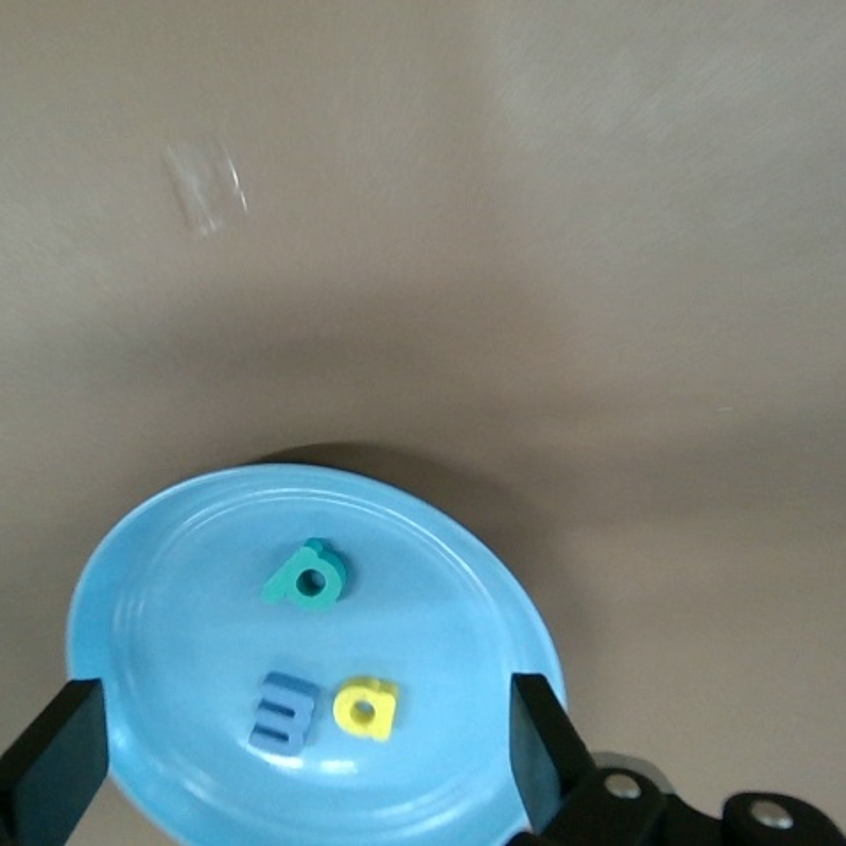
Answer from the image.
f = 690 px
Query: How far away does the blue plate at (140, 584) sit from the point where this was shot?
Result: 10.9 inches, roughly.
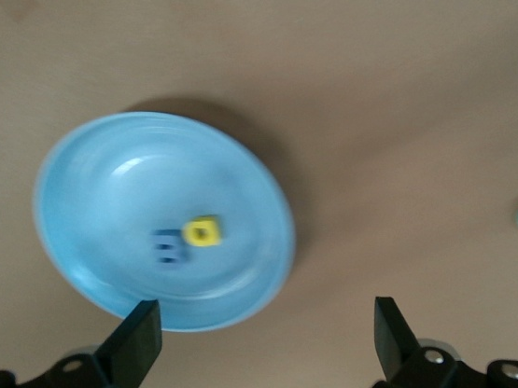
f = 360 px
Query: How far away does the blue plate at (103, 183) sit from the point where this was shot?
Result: 11.1 inches, roughly.
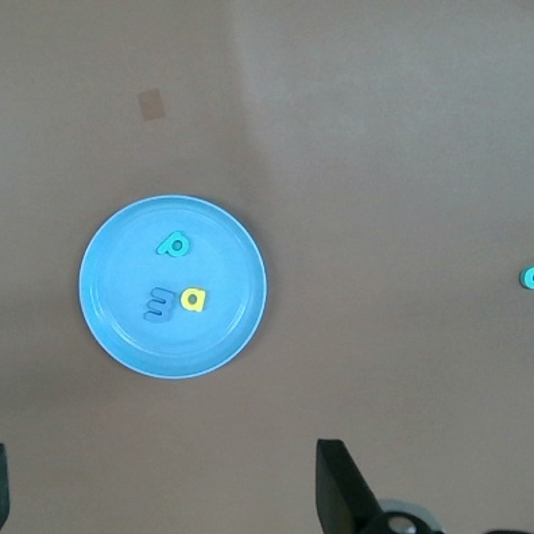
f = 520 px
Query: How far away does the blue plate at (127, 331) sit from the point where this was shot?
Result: 22.6 inches, roughly.
